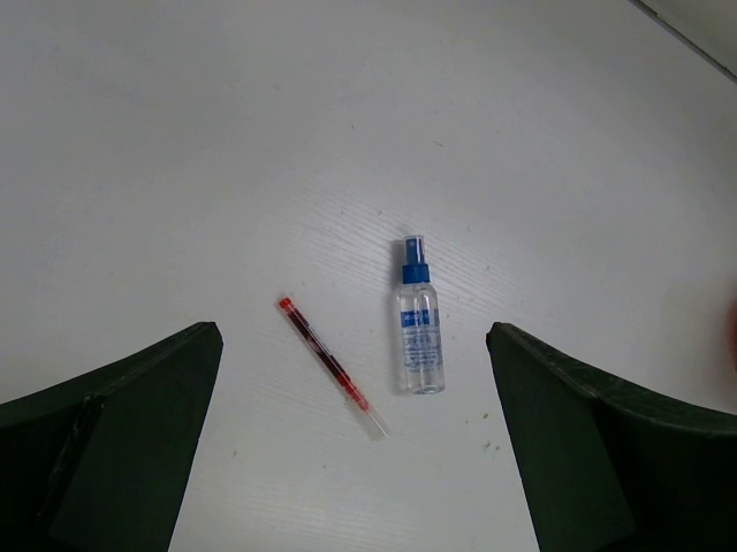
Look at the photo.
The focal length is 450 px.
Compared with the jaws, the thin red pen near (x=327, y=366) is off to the left.
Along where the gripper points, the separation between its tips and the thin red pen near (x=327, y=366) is 9.4 centimetres.
